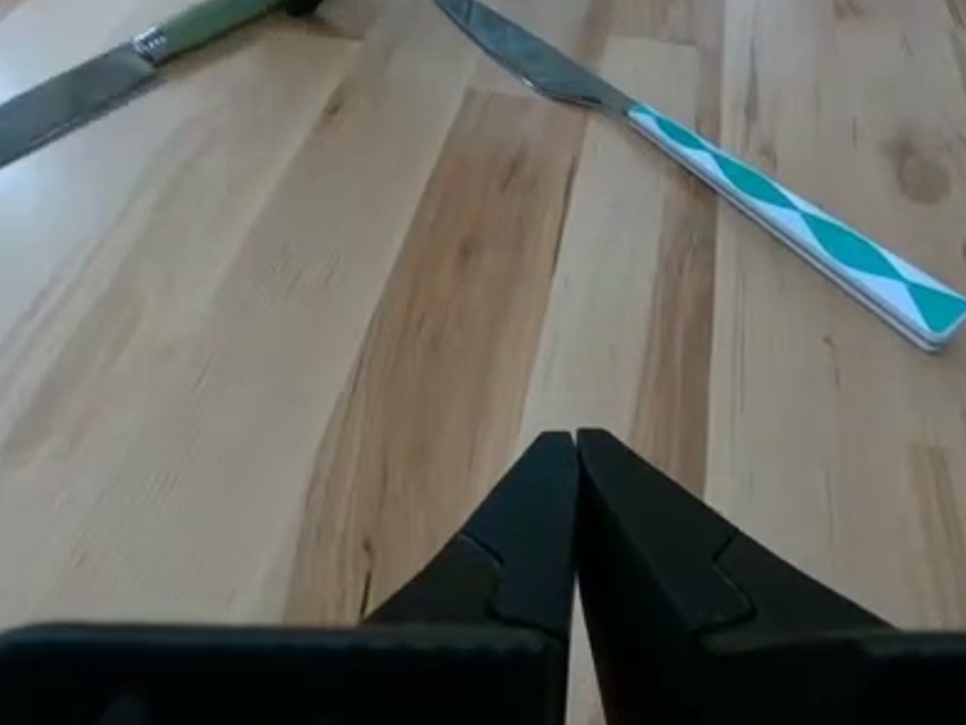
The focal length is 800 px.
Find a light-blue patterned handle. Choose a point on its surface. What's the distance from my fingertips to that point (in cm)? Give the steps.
Where the fingertips would meet: at (581, 470), depth ≈ 11.0 cm
Light-blue patterned handle: at (915, 302), depth ≈ 20.9 cm
Forward = object depth - fingertip depth = 20.9 - 11.0 = 9.9 cm
Right of the fingertips ≈ 9.7 cm
Down from the fingertips ≈ -2.7 cm
Total distance = √(forward² + right² + down²) = √(9.9² + 9.7² + (-2.7)²) = 14.1 cm
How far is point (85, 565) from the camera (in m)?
0.164
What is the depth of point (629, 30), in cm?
30.8
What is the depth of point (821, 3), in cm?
32.9
